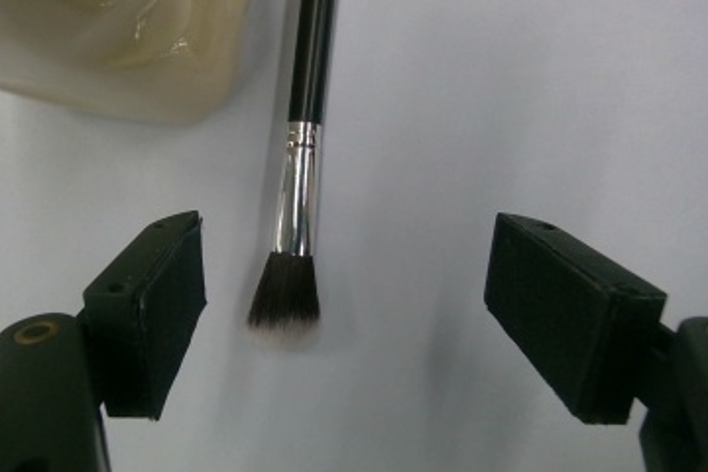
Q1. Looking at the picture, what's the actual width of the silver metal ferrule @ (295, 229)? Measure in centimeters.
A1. 1.3 centimeters.

